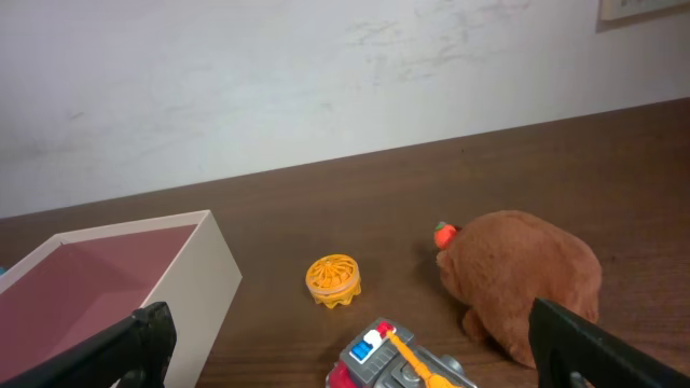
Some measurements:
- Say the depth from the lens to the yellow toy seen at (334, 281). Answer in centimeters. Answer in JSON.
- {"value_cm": 32.2}
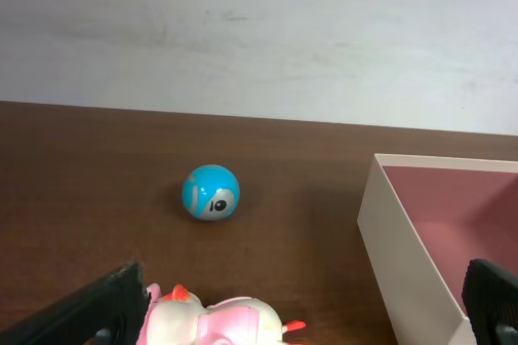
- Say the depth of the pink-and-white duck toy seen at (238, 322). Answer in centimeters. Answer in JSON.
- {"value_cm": 21.0}
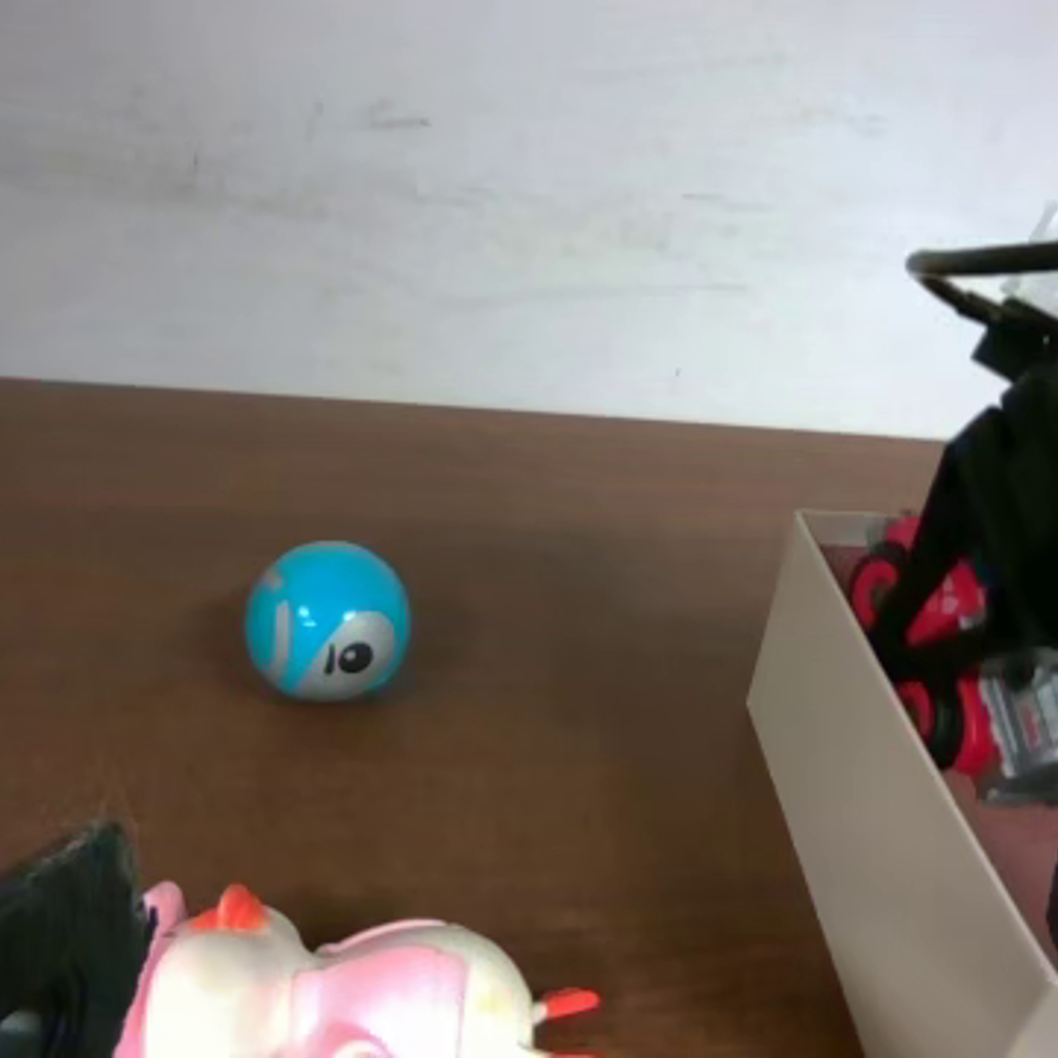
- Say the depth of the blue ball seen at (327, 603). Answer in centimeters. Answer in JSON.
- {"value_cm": 33.2}
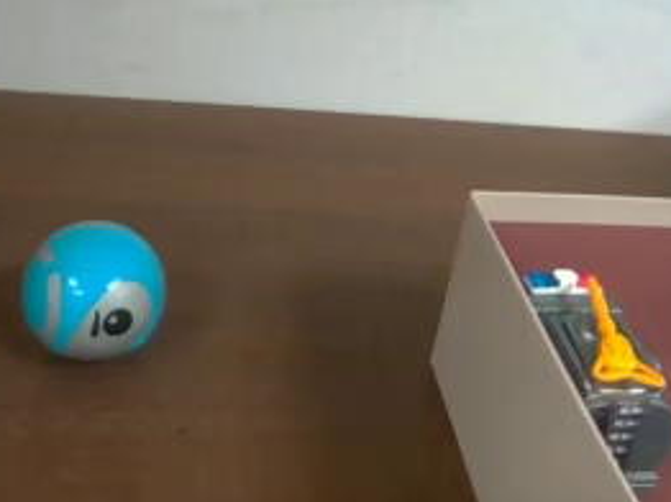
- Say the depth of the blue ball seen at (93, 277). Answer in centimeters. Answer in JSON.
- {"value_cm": 33.2}
